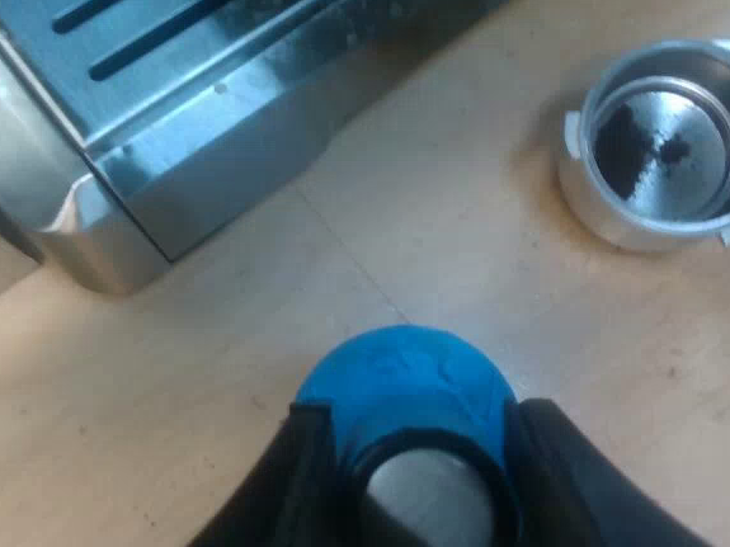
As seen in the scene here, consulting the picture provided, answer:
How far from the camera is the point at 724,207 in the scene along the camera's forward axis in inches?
9.00

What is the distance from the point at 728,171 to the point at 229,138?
0.149m

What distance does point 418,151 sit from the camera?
0.254 metres

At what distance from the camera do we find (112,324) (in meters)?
0.234

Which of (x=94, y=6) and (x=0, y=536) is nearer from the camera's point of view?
(x=94, y=6)

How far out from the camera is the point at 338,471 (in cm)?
10.5

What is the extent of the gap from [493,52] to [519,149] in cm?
3.5

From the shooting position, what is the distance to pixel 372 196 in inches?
9.83

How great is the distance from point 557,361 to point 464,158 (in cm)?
7.3

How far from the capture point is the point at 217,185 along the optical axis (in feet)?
0.692

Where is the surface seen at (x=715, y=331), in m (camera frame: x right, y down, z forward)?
(0.114, 0.019, 0.249)

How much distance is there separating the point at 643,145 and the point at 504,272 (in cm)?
5.7

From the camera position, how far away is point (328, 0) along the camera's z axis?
20.4 centimetres

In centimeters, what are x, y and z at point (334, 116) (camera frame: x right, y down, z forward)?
(-0.9, -4.6, 22.6)

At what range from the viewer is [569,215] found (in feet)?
0.833

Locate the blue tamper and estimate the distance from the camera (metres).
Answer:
[403,372], 0.138 metres

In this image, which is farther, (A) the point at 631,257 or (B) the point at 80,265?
(A) the point at 631,257
